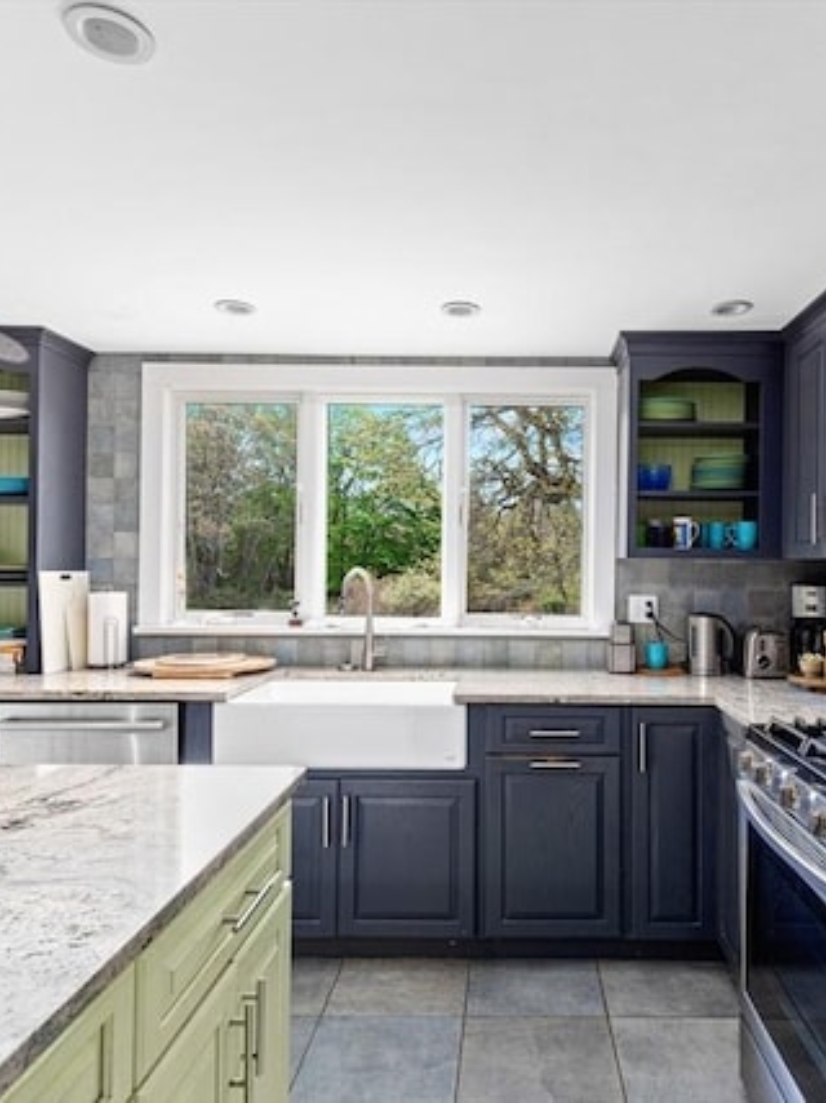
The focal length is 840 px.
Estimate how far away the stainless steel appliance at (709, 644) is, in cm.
339.3
